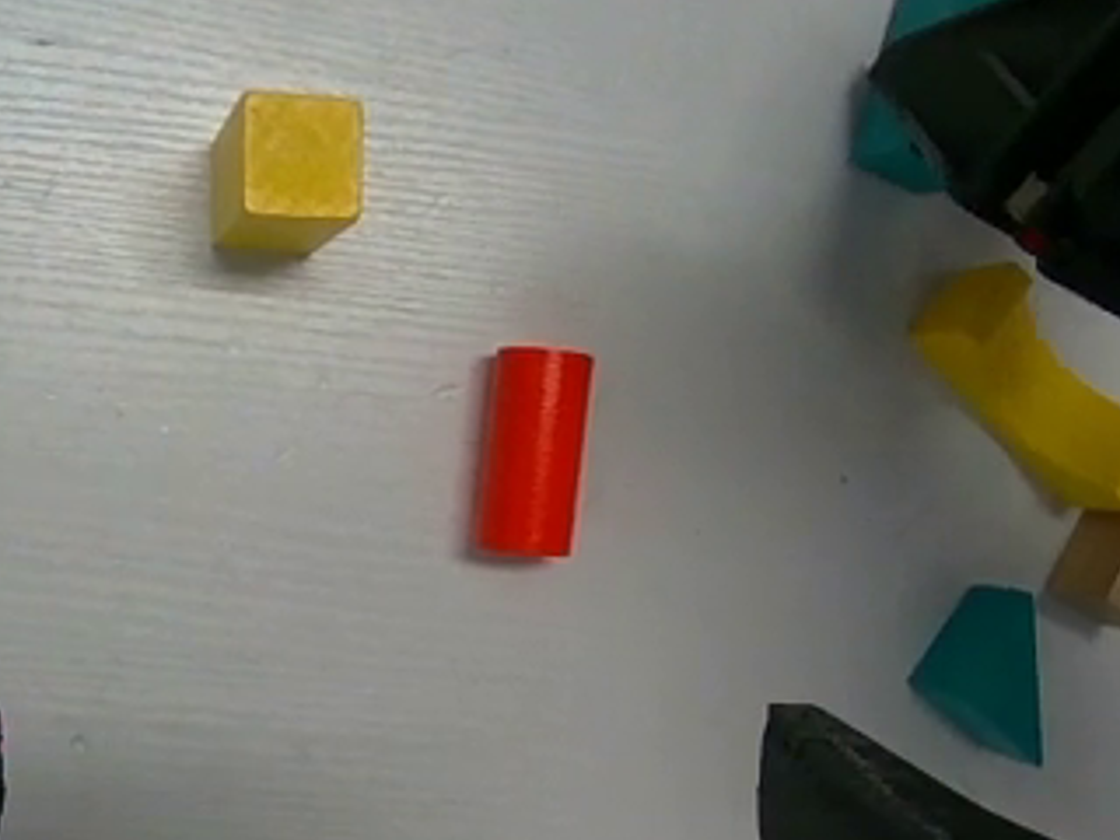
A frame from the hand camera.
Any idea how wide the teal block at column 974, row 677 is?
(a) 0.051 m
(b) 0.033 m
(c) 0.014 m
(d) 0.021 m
(b) 0.033 m
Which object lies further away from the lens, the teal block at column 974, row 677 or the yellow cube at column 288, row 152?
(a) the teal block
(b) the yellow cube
(a) the teal block
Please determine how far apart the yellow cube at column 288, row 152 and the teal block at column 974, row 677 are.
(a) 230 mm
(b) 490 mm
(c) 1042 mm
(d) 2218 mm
(a) 230 mm
